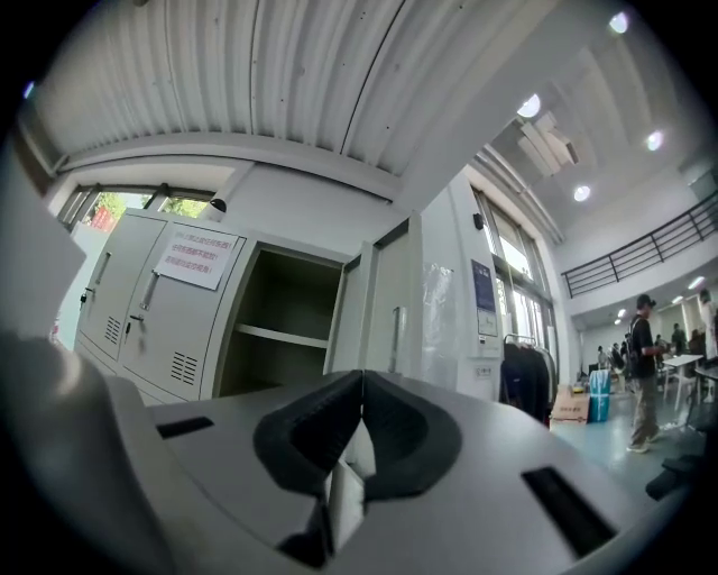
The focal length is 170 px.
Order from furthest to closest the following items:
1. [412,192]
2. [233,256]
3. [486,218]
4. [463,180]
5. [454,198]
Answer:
[486,218]
[463,180]
[454,198]
[412,192]
[233,256]

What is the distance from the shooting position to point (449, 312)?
1.989 ft

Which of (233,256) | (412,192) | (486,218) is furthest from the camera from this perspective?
(486,218)

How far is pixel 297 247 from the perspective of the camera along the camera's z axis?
1.415 feet

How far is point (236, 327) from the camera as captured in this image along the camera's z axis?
1.160ft

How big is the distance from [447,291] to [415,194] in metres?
0.831

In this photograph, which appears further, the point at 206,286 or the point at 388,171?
the point at 388,171

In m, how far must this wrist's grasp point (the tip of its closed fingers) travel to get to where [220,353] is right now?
0.373

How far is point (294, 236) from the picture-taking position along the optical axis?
0.926 m

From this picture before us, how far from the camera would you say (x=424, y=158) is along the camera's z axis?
865 mm

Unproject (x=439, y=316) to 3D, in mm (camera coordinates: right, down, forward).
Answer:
(279, 103, 579)

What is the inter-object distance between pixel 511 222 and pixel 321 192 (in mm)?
4252

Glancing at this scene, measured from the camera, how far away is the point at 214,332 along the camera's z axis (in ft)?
0.993

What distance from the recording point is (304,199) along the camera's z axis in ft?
3.380

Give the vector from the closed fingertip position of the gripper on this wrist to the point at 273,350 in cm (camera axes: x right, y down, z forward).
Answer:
(-32.3, 18.3, 46.1)

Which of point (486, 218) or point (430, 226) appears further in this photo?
point (486, 218)

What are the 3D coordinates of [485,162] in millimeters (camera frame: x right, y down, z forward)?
(2356, -2398, 2373)

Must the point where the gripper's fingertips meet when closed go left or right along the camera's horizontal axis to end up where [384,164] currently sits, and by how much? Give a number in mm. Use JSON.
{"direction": "right", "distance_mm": 182}

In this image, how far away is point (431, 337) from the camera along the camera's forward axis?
0.531 meters

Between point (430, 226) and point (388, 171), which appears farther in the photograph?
point (430, 226)

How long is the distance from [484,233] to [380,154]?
1440mm

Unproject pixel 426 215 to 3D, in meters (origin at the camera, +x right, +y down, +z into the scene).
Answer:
(0.577, -0.646, 1.389)

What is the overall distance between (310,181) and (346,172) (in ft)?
0.887

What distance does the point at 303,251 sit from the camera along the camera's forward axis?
433 millimetres

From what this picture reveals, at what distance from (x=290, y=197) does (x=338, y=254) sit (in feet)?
2.775

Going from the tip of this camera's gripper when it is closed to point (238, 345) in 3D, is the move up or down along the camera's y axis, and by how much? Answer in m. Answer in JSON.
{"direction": "down", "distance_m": 0.102}

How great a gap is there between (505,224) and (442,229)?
2.813 metres
